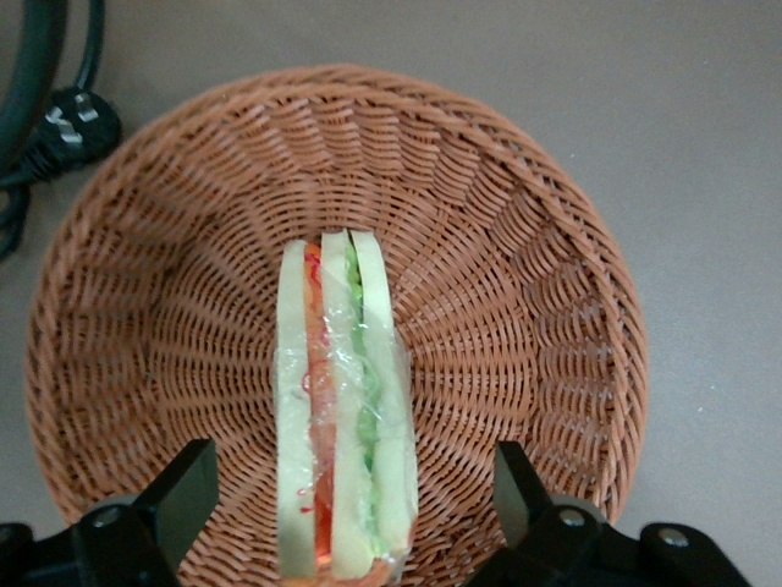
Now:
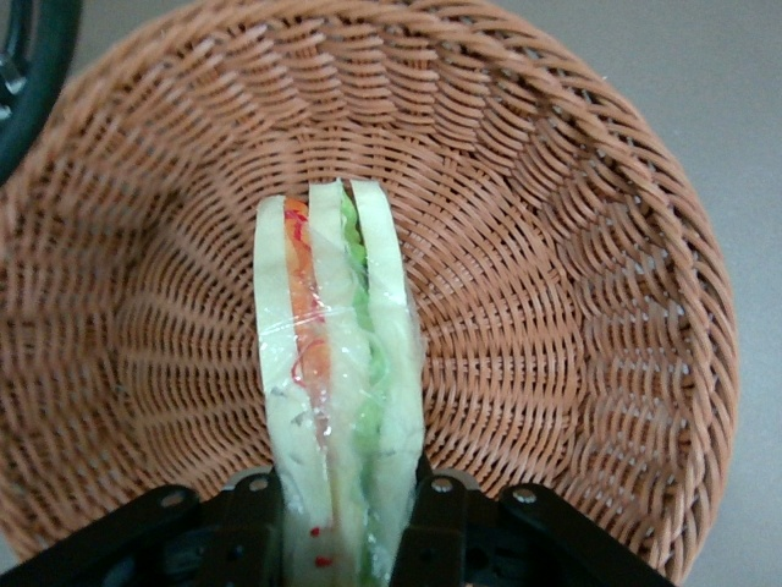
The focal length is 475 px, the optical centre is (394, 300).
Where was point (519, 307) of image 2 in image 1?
[489, 335]
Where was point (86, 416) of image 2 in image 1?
[120, 397]
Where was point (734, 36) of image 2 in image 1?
[674, 134]
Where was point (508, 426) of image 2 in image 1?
[472, 430]
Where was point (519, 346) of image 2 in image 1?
[486, 367]
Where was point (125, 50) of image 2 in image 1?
[192, 108]
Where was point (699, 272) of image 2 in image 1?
[624, 323]
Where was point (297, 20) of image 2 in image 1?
[333, 99]
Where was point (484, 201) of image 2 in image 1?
[467, 247]
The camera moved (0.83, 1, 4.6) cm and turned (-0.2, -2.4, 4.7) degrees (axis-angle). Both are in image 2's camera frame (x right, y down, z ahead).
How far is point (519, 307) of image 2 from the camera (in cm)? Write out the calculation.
Match in image 1: (489, 335)
Lens distortion: small
Corrected for the turn = (489, 335) rotated by (0.2, 2.4, -4.7) degrees = (512, 325)
Shift in y = 325 − 307 = 18 px
Pixels from centre = 325 − 300 = 25 px
Depth = (focal length × move down − pixels from centre × move ahead) / shift = (475 × 1 − 25 × 4.6) / 18 = (475 − 115) / 18 = 360 / 18 = 20.0 cm
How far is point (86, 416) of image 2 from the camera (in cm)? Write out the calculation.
Match in image 1: (120, 397)
Lens distortion: small
Corrected for the turn = (120, 397) rotated by (0.2, 2.4, -4.7) degrees = (155, 414)
Shift in x = 155 − 86 = 69 px
Pixels from centre = 155 − 394 = -239 px
Depth = (focal length × move right − pixels from centre × move ahead) / shift = (475 × 0.83 − (-239) × 4.6) / 69 = (394.25 − (-1099.4)) / 69 = 1493.65 / 69 = 21.6 cm
